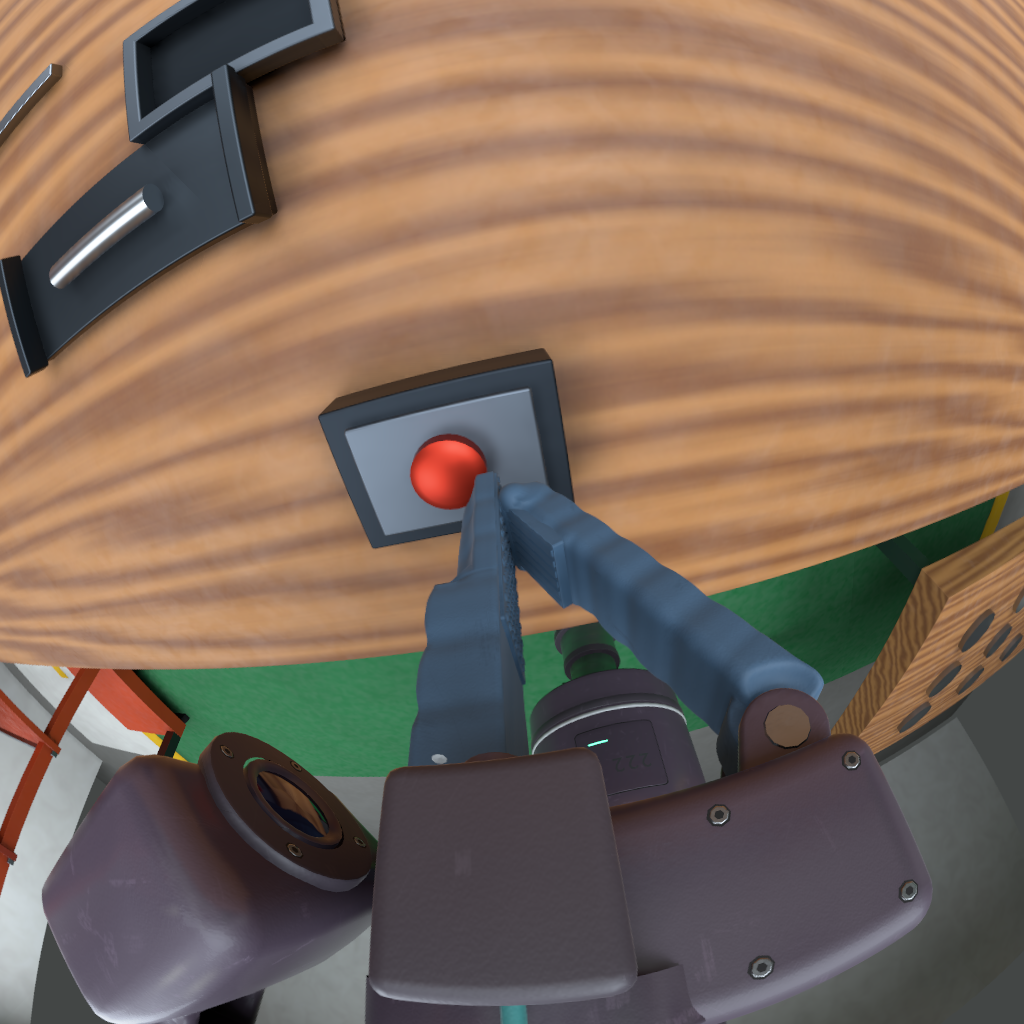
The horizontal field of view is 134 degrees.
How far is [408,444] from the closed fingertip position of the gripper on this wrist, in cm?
7.7

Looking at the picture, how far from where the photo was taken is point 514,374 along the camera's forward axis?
23.1 cm

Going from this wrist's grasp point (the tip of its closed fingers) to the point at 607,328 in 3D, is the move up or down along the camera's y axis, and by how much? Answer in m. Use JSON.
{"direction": "up", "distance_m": 0.110}

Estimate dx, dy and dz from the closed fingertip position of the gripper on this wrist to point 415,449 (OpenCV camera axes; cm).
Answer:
(-5.2, -3.2, 4.1)

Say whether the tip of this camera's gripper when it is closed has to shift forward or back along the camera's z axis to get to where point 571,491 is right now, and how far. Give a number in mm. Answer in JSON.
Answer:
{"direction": "forward", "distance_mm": 69}

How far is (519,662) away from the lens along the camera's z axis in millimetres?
131

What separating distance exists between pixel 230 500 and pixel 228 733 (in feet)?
0.952

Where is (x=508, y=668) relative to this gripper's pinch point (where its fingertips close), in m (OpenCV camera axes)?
(0.002, 0.047, -0.090)

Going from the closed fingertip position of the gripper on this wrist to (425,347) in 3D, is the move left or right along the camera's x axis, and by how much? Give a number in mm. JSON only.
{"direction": "left", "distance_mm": 51}

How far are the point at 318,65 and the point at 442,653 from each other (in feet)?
1.059

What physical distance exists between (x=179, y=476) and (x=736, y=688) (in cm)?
38.5

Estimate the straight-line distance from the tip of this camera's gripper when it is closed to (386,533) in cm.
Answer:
10.7

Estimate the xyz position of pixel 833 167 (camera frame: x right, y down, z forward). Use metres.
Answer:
(0.230, -0.246, 0.181)

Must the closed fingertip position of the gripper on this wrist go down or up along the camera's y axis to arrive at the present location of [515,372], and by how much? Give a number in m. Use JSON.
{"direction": "up", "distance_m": 0.072}

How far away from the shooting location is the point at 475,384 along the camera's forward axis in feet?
0.764

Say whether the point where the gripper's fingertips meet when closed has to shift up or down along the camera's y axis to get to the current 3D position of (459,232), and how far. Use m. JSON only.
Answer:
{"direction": "up", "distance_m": 0.158}

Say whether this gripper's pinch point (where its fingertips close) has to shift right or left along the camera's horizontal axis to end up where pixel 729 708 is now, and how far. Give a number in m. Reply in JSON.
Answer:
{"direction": "right", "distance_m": 0.054}

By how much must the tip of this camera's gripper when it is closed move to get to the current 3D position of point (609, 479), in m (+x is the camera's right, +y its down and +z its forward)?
(0.073, -0.019, 0.107)

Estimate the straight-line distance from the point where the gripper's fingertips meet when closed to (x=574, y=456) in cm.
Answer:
11.2

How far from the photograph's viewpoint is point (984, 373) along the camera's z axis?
25.9 centimetres
